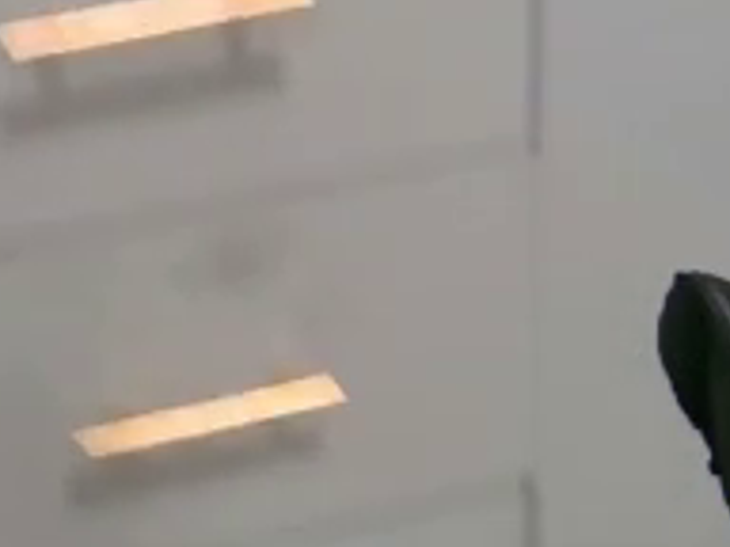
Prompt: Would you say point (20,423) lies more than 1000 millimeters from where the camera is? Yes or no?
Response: No

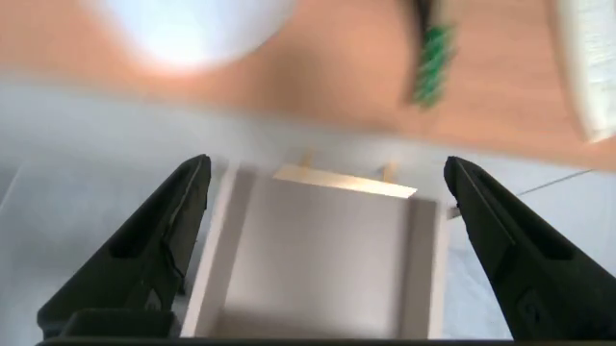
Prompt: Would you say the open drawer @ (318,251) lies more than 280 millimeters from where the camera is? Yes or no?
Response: Yes

